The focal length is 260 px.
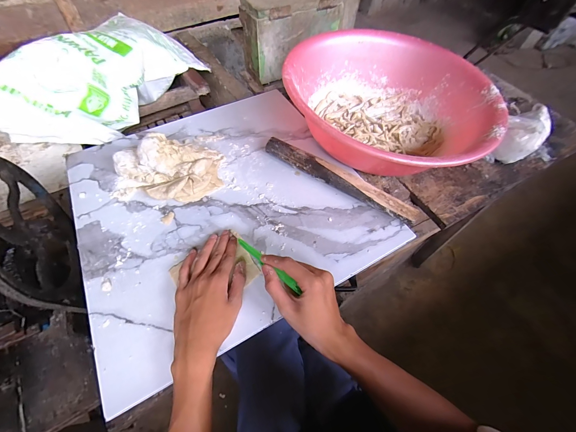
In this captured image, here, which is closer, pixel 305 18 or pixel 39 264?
pixel 39 264

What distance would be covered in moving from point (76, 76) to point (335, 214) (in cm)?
95.0

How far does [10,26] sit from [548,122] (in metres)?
1.80

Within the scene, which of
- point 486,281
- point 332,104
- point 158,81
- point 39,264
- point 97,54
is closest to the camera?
point 39,264

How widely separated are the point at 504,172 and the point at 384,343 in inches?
35.83

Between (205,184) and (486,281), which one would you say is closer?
(205,184)

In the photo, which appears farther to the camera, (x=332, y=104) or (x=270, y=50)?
(x=270, y=50)

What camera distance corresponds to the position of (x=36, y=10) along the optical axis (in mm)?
1046

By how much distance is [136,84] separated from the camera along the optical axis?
0.87 metres

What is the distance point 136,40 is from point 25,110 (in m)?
0.40

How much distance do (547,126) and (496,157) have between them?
0.298 feet

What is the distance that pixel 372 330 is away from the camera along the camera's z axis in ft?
3.87

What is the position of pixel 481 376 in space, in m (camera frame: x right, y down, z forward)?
(0.874, 0.727, 1.167)

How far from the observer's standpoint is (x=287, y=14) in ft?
2.73

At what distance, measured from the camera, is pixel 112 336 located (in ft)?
1.14

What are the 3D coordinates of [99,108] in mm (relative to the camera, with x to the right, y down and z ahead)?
(-627, -357, 857)

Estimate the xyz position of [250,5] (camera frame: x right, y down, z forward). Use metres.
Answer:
(-0.118, -0.661, 0.810)

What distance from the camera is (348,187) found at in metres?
0.46

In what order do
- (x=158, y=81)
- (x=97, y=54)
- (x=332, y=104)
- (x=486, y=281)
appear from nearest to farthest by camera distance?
(x=332, y=104) < (x=97, y=54) < (x=158, y=81) < (x=486, y=281)

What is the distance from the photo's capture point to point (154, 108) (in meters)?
1.04

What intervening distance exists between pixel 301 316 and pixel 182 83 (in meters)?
1.08

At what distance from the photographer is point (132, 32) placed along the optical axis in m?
0.87

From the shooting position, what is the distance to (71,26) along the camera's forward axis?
44.10 inches
